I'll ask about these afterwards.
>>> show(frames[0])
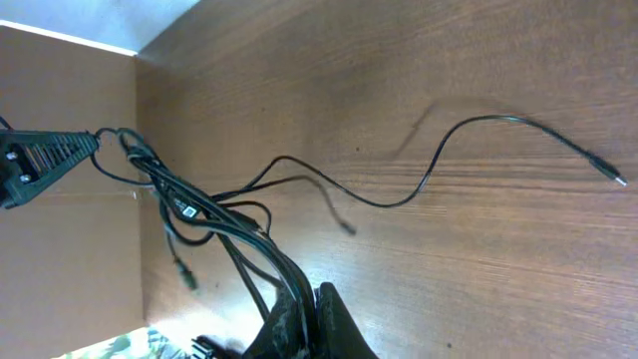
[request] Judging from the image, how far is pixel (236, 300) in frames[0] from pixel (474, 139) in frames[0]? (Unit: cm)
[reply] 50.9 cm
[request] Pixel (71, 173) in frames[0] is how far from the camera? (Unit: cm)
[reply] 85.7 cm
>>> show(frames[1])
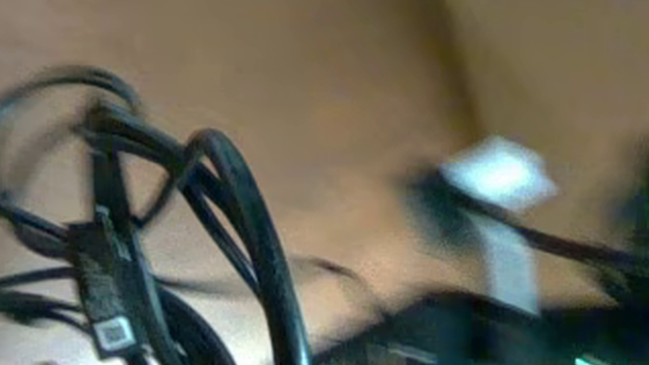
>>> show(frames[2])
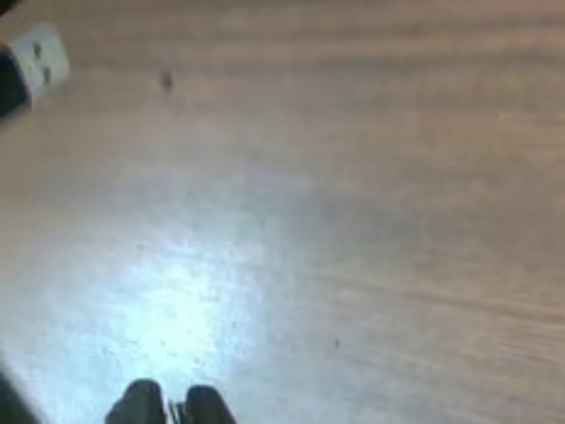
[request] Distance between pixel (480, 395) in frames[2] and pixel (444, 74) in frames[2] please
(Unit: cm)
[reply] 9.3 cm
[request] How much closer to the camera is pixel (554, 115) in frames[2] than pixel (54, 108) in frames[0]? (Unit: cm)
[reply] 63.2 cm
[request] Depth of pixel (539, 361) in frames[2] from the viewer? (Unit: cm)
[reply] 22.7 cm
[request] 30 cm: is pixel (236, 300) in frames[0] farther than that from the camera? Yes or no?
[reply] yes
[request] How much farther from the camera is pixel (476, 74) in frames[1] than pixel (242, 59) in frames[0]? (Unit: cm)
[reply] 30.6 cm
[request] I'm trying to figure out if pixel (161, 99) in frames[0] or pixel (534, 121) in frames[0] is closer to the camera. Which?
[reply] pixel (534, 121) in frames[0]
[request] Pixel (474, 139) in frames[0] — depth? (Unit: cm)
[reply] 32.5 cm
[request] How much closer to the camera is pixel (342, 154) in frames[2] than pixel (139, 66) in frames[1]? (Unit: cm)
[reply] 23.2 cm
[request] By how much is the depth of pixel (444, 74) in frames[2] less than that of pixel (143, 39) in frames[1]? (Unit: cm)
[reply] 26.7 cm
